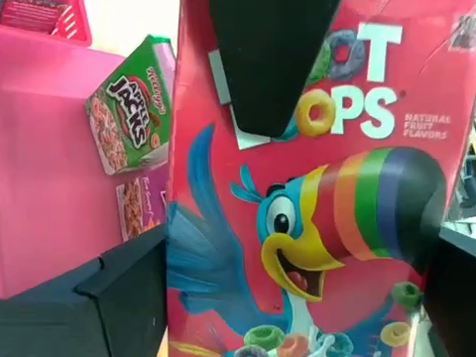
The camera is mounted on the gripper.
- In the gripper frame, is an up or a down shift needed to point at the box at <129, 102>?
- Move up.
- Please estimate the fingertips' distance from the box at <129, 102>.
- Looks like 198 mm.
